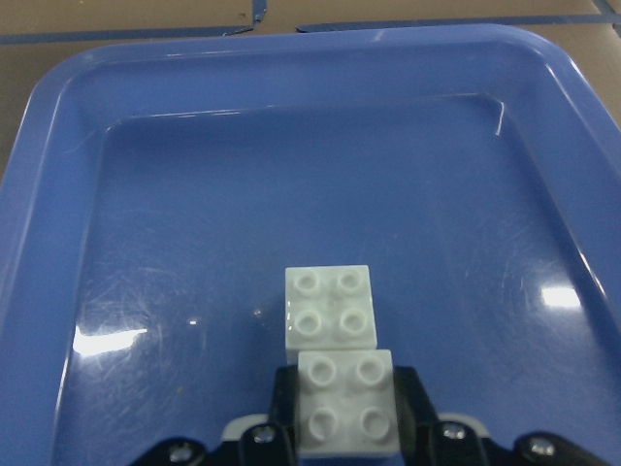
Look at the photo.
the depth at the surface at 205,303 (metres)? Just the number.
0.184
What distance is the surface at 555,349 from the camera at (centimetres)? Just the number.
17.4
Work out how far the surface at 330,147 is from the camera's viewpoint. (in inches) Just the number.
9.2
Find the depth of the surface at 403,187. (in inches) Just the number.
8.6
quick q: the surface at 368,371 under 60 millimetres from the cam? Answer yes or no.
No
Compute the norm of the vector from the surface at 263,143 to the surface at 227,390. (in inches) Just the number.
4.9
